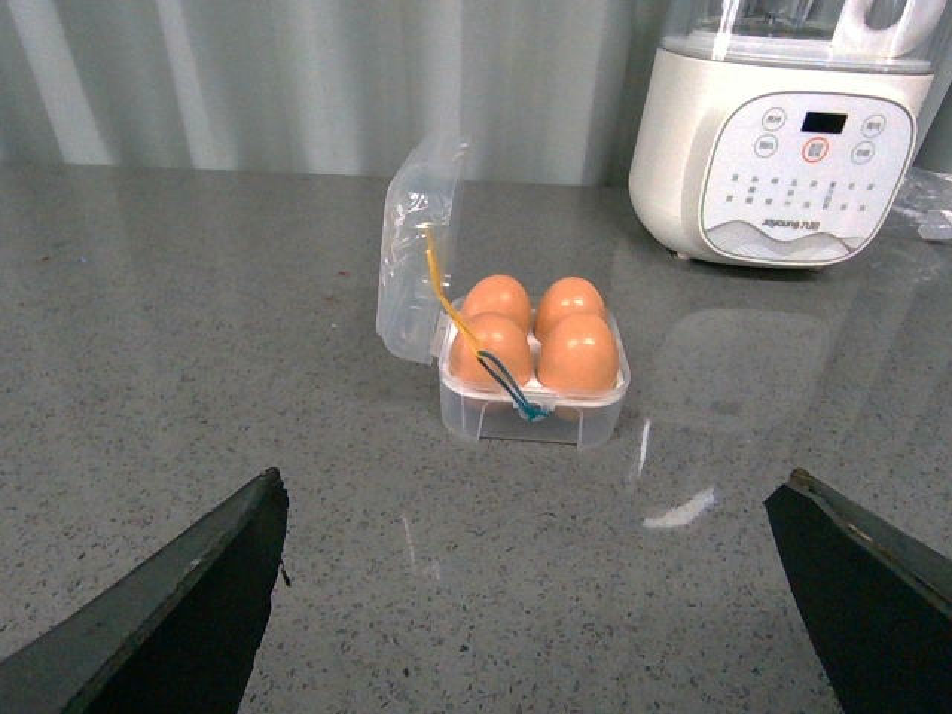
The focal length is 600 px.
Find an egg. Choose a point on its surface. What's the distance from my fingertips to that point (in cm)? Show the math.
Where the fingertips would meet: pixel (527, 491), depth ≈ 10.2 cm
Egg: pixel (580, 350), depth ≈ 29.2 cm
Forward = object depth − fingertip depth = 29.2 − 10.2 = 19.0 cm
Right of the fingertips ≈ 4.3 cm
Down from the fingertips ≈ -2.9 cm
Straight-line distance = √(forward² + right² + down²) = √(19.0² + 4.3² + (-2.9)²) = 19.7 cm
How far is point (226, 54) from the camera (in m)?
0.655
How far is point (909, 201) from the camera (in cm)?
61.7
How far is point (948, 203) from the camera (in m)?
0.598
